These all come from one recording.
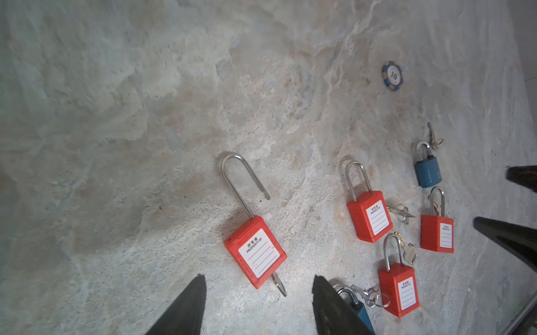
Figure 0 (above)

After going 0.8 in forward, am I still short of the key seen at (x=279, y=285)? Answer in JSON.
{"value": true}
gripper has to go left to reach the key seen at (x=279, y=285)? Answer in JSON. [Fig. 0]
{"value": false}
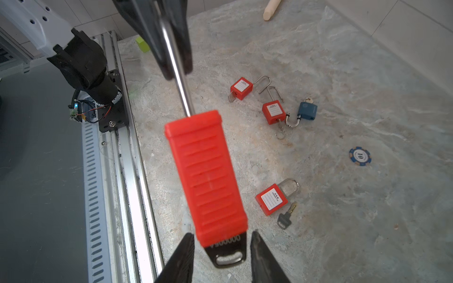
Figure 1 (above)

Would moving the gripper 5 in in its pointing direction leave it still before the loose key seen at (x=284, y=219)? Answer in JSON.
{"value": true}
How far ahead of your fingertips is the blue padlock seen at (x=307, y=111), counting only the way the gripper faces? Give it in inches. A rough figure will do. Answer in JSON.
{"value_in": 12}
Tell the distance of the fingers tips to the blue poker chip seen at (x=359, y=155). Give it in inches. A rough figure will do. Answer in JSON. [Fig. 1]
{"value_in": 15}
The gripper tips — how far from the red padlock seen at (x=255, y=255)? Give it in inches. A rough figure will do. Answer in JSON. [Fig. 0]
{"value_in": 3}
